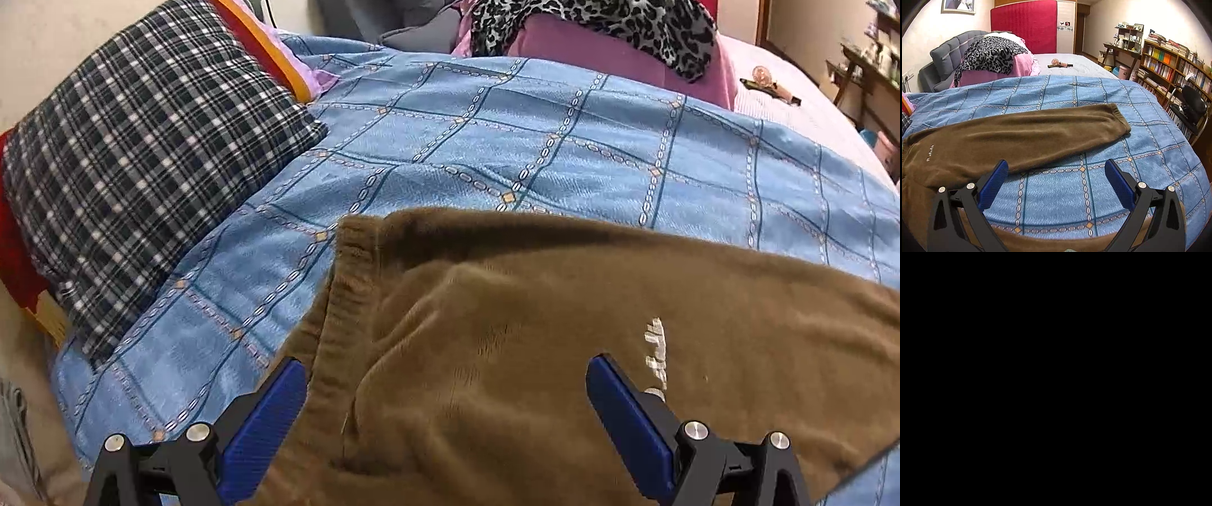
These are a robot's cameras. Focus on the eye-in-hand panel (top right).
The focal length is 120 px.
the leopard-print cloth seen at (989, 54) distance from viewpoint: 71.3 centimeters.
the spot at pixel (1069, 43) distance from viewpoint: 300.1 centimeters.
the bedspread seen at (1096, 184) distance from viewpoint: 21.8 centimeters.
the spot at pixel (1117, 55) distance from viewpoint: 253.9 centimeters.
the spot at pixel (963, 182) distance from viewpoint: 18.1 centimeters.
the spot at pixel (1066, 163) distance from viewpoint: 25.9 centimeters.
